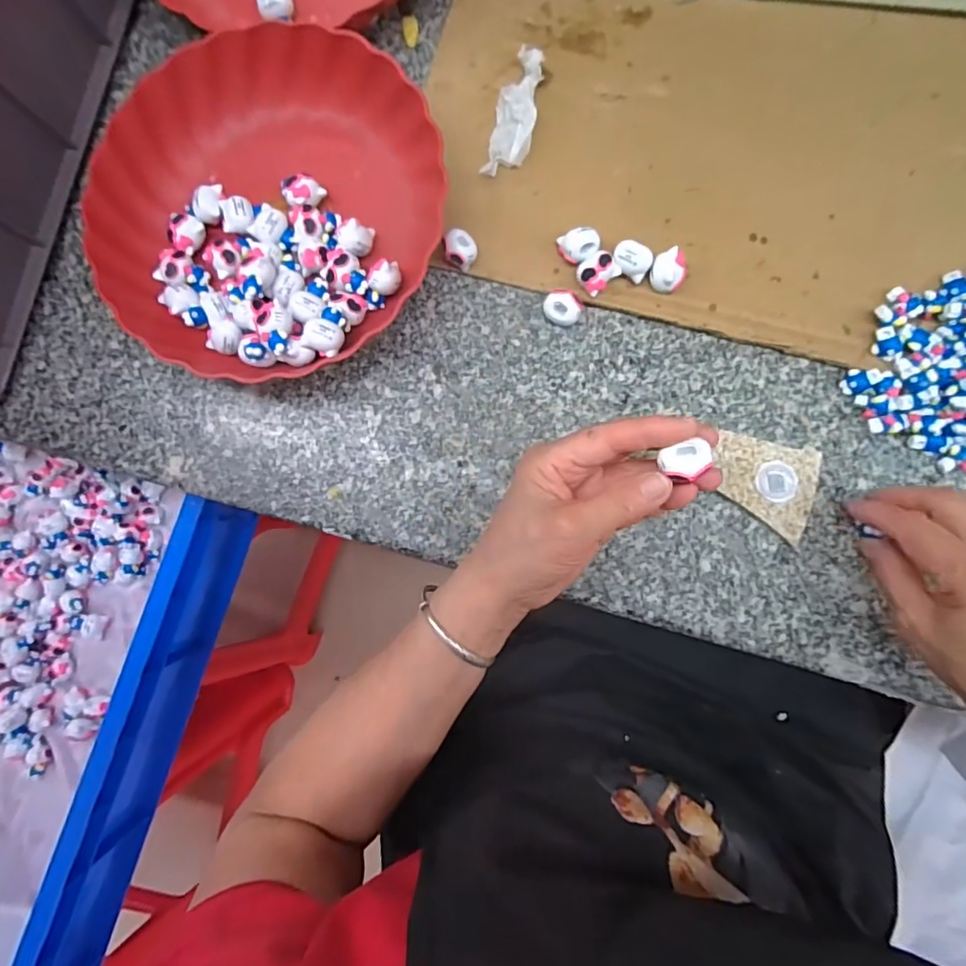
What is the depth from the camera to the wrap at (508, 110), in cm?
38.1
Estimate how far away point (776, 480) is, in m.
0.342
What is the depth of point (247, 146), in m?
0.350
